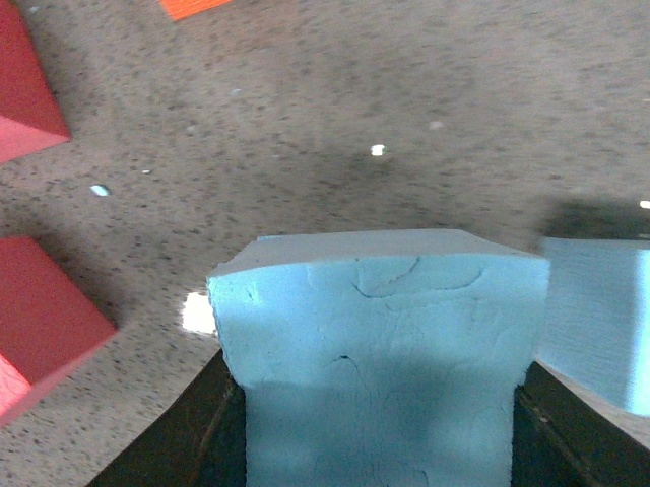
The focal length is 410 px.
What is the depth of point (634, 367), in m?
0.134
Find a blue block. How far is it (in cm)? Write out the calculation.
Position in the image: (380, 347)
Endpoints: (225, 358), (531, 358)
Size in the image = 531 - 225 = 306 px
Actual size ≈ 5.6 cm
Distance = focal length × actual size / size in the image = 410 × 5.6 / 306 = 7.5 cm
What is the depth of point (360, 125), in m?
0.185
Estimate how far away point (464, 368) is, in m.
0.074
